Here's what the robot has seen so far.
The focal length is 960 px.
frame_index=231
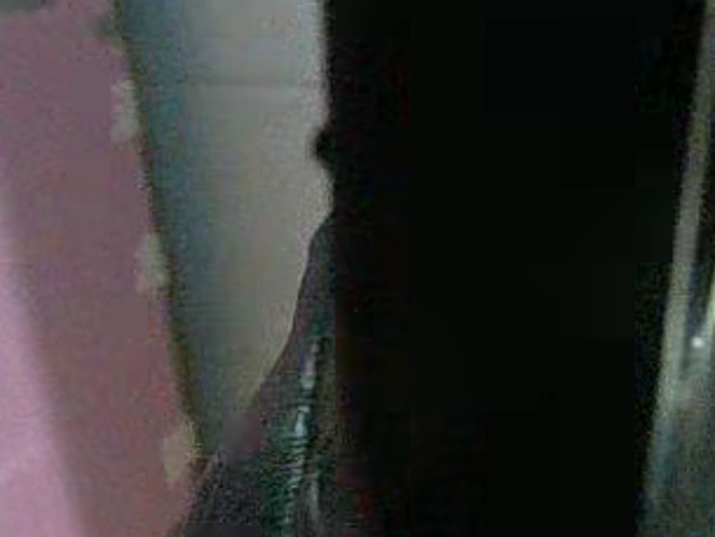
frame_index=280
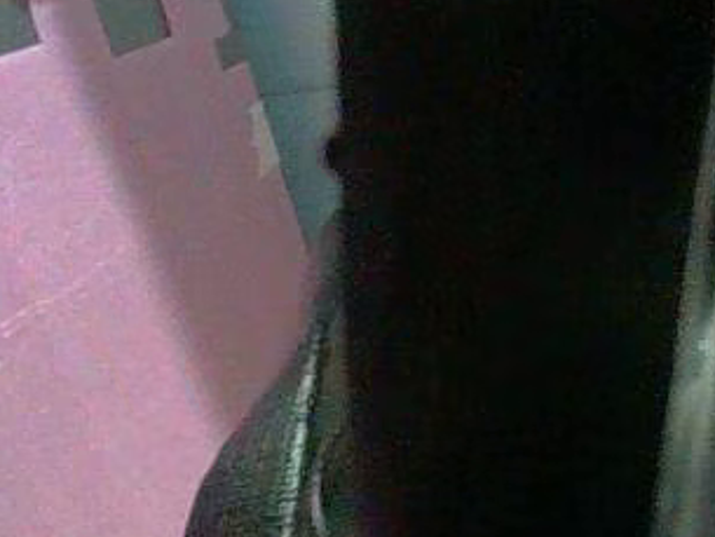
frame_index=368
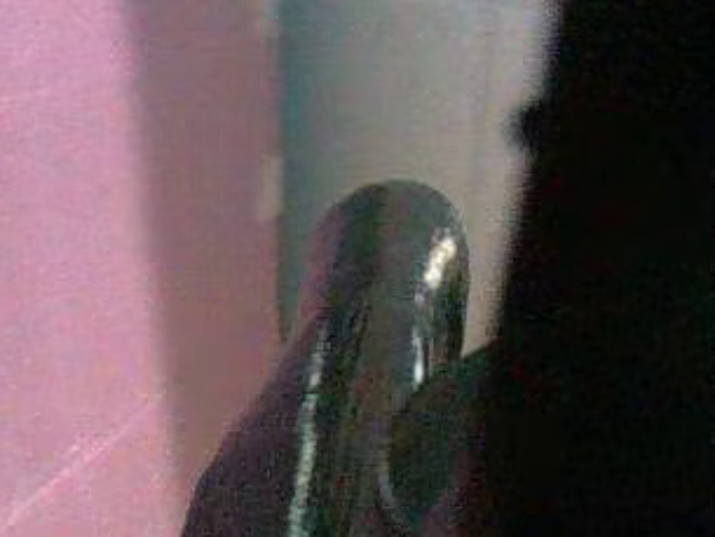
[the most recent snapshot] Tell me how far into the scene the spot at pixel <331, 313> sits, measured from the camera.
8.1 centimetres
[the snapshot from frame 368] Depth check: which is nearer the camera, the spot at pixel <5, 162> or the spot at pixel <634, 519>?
the spot at pixel <634, 519>
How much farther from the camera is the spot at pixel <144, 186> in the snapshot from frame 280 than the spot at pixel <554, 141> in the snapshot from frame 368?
37.5 centimetres
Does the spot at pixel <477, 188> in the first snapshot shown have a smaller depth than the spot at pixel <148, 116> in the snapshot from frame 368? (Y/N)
Y
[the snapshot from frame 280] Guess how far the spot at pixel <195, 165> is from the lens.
47.1 centimetres
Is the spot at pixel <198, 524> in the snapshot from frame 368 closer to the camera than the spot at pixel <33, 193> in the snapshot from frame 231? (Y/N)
Y
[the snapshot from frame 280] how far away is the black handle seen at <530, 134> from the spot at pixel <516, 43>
0.6 centimetres
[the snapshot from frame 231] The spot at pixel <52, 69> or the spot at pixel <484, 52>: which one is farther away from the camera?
the spot at pixel <52, 69>
